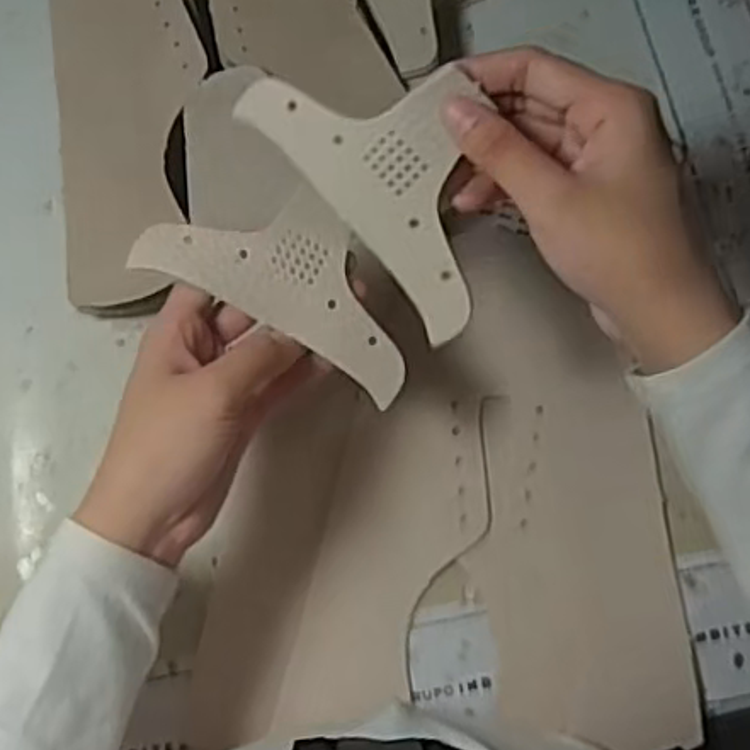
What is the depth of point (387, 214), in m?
0.370
